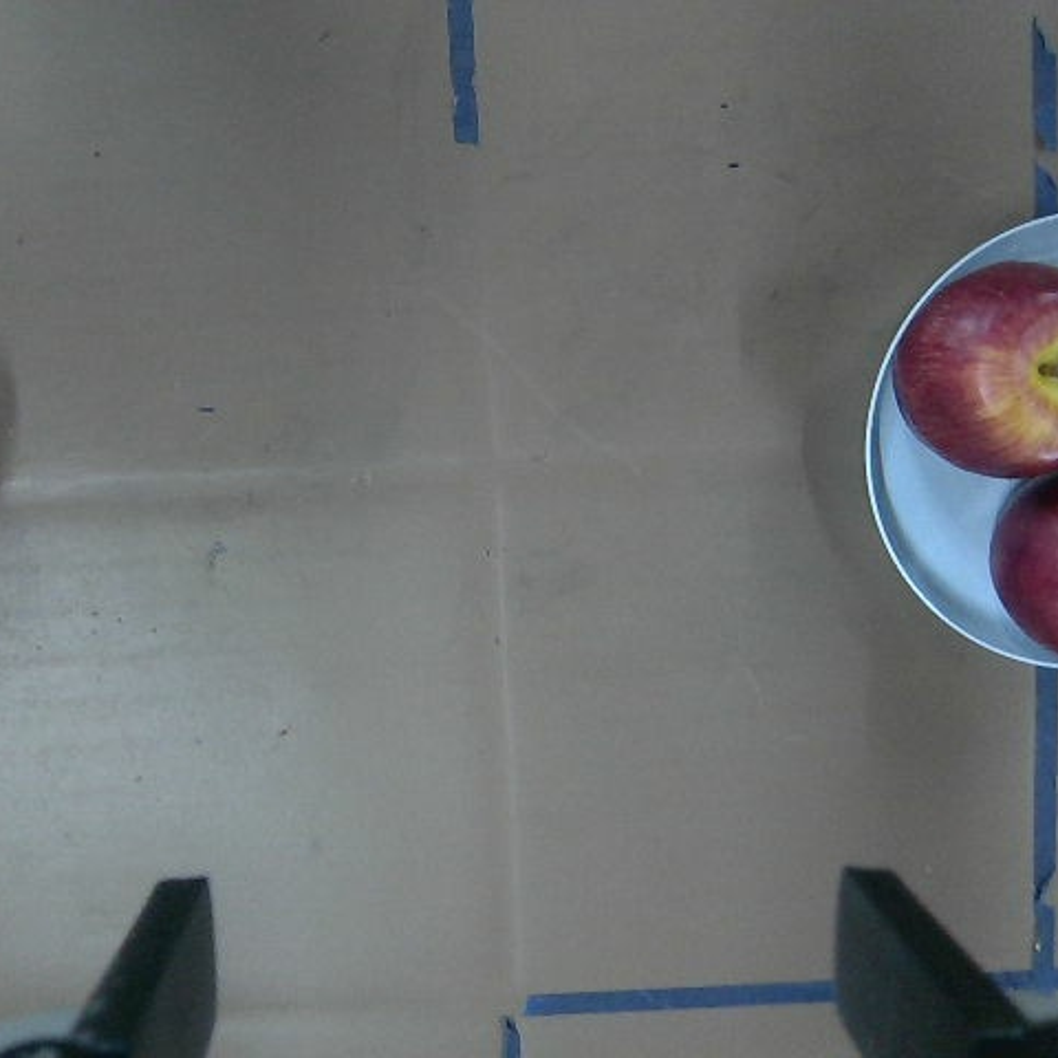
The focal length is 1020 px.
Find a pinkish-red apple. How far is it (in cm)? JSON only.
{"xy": [1019, 358], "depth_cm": 35.3}
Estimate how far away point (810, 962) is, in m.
0.45
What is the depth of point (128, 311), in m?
0.42
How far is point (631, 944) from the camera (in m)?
0.45
